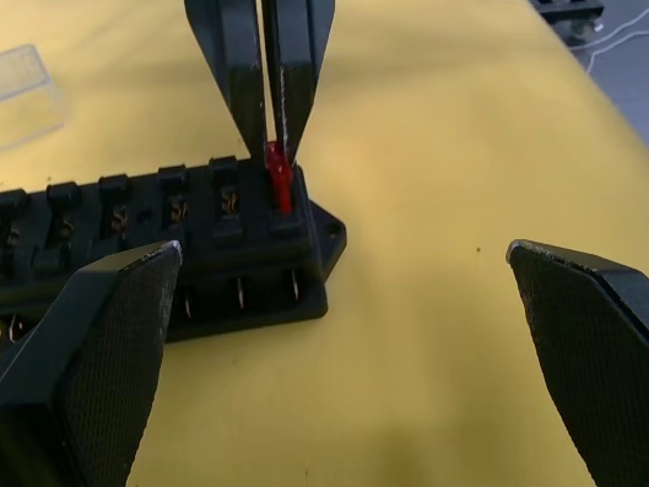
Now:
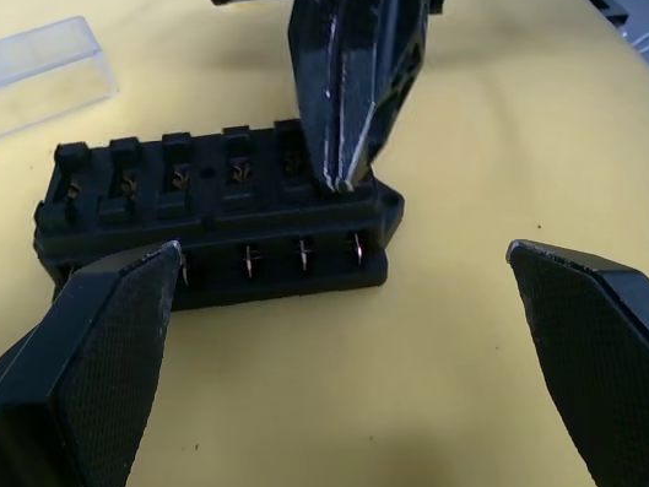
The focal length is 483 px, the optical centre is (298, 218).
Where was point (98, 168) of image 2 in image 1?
[37, 214]
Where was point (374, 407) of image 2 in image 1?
[308, 444]
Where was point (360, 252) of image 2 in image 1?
[296, 288]
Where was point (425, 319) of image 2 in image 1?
[361, 352]
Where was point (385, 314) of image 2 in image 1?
[324, 348]
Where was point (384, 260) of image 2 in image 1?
[323, 292]
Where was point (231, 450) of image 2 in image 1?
out of view
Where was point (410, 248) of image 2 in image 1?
[351, 278]
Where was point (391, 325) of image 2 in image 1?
[329, 359]
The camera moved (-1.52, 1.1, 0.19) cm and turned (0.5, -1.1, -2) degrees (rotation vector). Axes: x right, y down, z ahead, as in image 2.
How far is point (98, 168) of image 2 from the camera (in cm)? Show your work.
Same point in image 1: (37, 214)
Lens distortion: small
With the camera's turn undone = (37, 214) rotated by (-0.5, 1.1, 2) degrees = (49, 209)
Disparity in x = 49 - 98 = -49 px
Pixels from centre = 49 - 298 = -249 px
Depth = (focal length · move right - pixels from centre · move ahead) / disparity = (483 · (-1.52) - (-249) · 0.19) / (-49) = (-734.16 - (-47.31)) / (-49) = -686.85 / (-49) = 14.0 cm
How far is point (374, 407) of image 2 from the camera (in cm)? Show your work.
Same point in image 1: (308, 444)
Lens distortion: small
With the camera's turn undone = (308, 444) rotated by (-0.5, 1.1, 2) degrees = (309, 450)
Disparity in x = 309 - 374 = -65 px
Pixels from centre = 309 - 298 = 11 px
Depth = (focal length · move right - pixels from centre · move ahead) / disparity = (483 · (-1.52) - 11 · 0.19) / (-65) = (-734.16 - 2.09) / (-65) = -736.25 / (-65) = 11.3 cm
